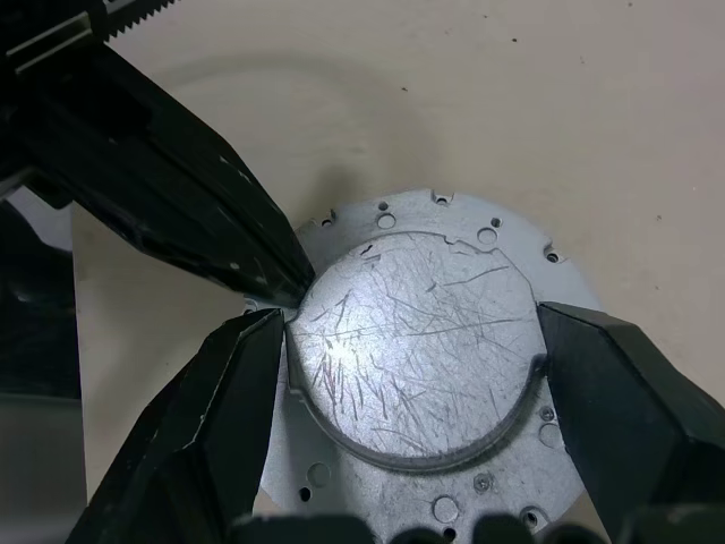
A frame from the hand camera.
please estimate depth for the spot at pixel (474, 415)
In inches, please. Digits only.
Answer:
3.6
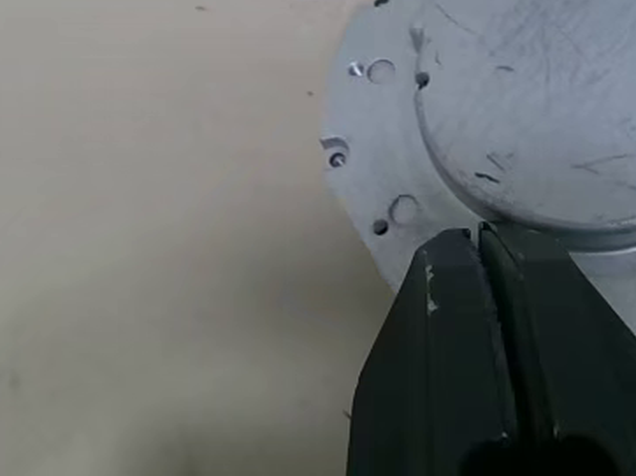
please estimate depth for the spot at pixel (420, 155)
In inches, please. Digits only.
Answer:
4.5
